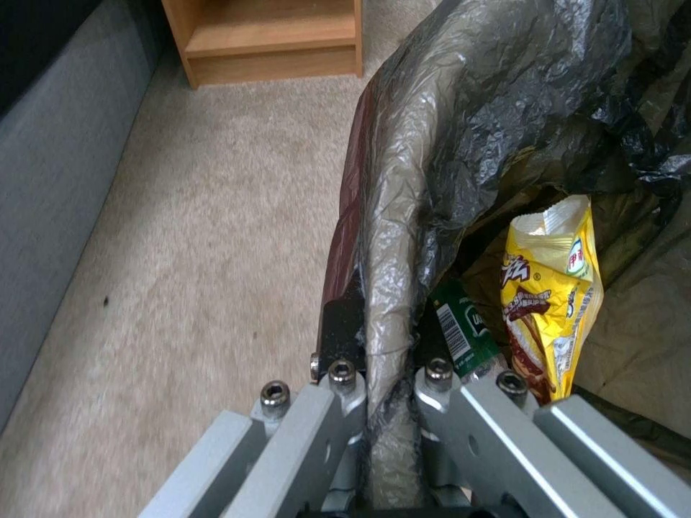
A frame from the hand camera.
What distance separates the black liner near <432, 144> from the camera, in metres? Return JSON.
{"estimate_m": 0.117}
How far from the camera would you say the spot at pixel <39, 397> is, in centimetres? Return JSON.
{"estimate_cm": 47.1}
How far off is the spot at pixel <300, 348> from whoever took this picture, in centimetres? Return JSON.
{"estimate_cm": 47.7}
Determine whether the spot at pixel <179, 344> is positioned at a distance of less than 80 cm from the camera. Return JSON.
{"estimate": true}
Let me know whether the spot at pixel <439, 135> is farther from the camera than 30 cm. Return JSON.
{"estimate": false}
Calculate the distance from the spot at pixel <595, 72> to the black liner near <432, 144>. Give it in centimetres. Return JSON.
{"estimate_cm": 8.1}
